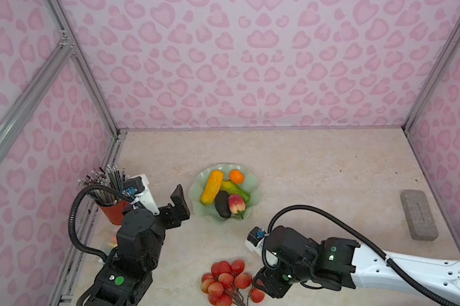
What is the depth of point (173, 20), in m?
0.94
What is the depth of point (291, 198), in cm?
103.6
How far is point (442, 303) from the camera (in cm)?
40.6
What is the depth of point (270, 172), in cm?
109.8
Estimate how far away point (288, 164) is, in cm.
112.4
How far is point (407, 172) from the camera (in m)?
1.10
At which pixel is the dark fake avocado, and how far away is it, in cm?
(221, 198), 98.5 cm
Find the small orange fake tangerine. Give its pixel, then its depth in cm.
(236, 175), 101.4 cm
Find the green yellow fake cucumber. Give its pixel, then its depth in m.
(231, 189), 1.001 m
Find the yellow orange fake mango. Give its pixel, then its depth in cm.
(215, 182), 99.7 cm
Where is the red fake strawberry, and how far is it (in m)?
(236, 203), 0.937 m
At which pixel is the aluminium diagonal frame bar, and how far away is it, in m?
(60, 52), 0.893 m
